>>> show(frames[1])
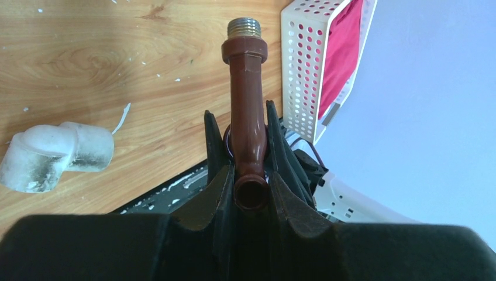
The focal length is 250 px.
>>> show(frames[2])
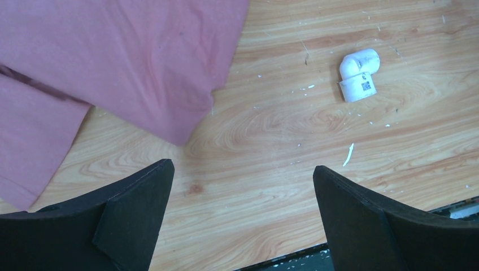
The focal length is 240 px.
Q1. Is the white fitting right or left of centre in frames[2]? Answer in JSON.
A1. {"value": "right"}

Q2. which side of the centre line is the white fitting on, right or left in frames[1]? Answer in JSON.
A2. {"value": "left"}

